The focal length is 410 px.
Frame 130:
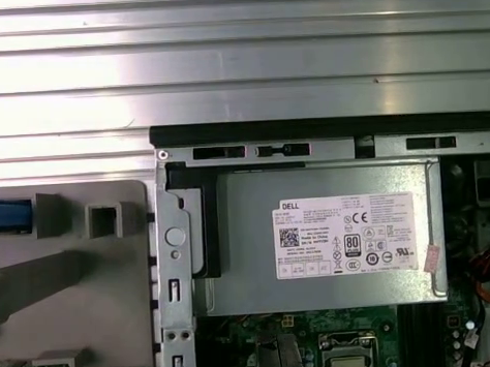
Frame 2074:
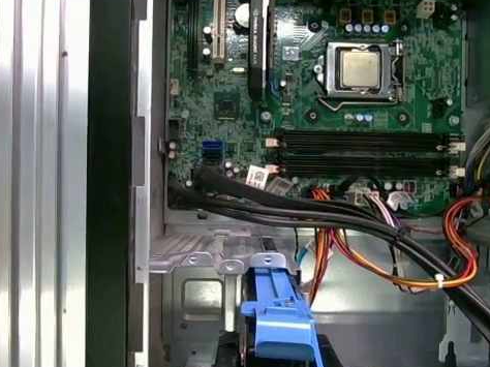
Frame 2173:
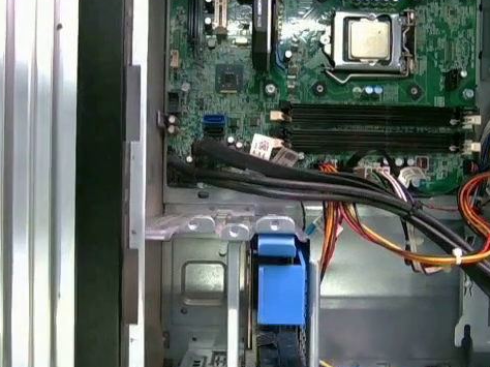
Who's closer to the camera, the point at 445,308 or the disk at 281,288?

the disk at 281,288

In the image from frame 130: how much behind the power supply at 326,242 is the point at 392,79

0.166 meters

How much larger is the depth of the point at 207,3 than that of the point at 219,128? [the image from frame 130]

0.176 meters

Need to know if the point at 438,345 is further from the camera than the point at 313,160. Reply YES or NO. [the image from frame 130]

YES

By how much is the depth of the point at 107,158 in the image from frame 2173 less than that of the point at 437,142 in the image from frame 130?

0.046 meters

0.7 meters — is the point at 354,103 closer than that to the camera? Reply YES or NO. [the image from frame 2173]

YES

